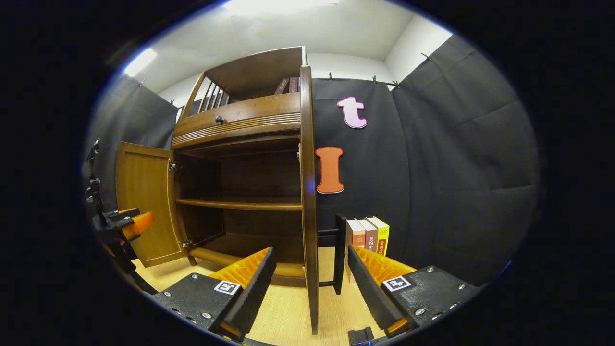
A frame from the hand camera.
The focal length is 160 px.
<question>Say the depth of point 283,242. Tell me briefly.</question>
<answer>Looks like 549mm.</answer>
<question>What distance separates point 385,159 from the camera? Tell me briefly.</question>
<answer>Looks like 693mm.</answer>
<question>If you stretched a string from point 185,198 straight to point 244,80, how long would it be? Tell me briefly.</question>
<answer>Somewhere around 632mm.</answer>
<question>what's the real distance point 341,67 to point 385,159
Answer in a sentence.</question>
<answer>I get 875mm.</answer>
<question>Am I right that point 427,206 is closer to the camera than point 185,198, or not?</question>
<answer>No</answer>
<question>Camera distance of point 341,67? Tell me briefly.</question>
<answer>Around 863mm.</answer>
<question>Please compute the straight-line distance between point 283,242 and point 203,172. Tell me briefly.</question>
<answer>Around 459mm.</answer>
